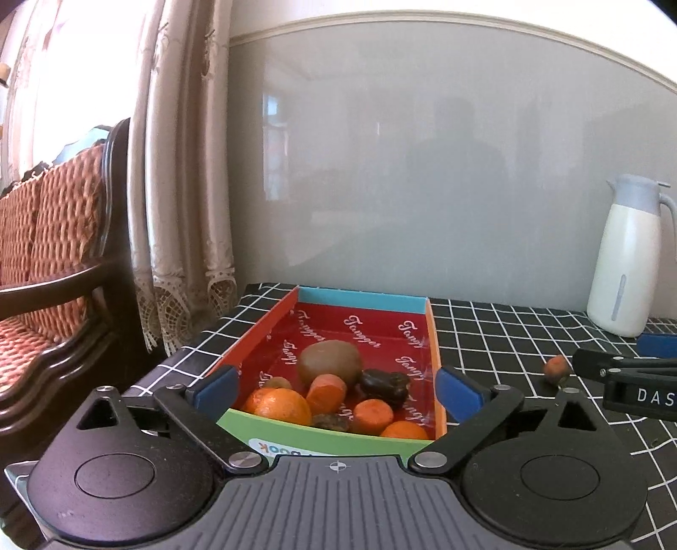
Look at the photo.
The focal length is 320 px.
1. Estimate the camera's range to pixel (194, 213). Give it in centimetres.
About 55.1 centimeters from the camera.
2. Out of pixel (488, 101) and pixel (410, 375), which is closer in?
The nearer one is pixel (410, 375).
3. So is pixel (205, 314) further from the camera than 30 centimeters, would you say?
Yep
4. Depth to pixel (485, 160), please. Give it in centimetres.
About 45.4 centimeters.
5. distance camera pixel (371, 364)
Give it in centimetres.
Depth: 32.8 centimeters.
